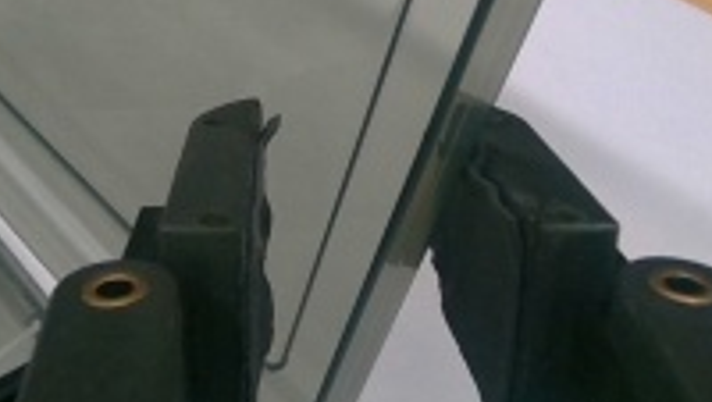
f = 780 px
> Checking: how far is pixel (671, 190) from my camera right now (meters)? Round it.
It's 0.21 m away.
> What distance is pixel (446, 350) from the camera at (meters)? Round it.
The camera is 0.18 m from pixel (446, 350).
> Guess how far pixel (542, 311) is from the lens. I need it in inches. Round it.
3 in.
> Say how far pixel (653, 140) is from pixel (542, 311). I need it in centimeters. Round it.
My estimate is 16 cm.
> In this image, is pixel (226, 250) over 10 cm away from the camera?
no
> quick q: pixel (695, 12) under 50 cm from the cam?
yes
